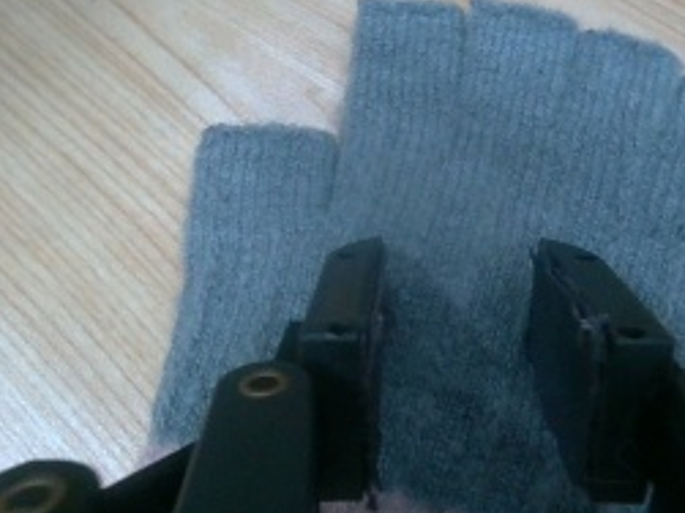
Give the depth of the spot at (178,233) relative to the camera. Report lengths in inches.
5.0
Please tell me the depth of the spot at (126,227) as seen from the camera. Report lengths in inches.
5.0
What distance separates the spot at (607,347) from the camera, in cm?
6.6
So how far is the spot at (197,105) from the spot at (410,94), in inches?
2.1
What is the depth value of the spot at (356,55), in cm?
12.6
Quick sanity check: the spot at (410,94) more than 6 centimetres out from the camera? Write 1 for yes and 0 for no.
1
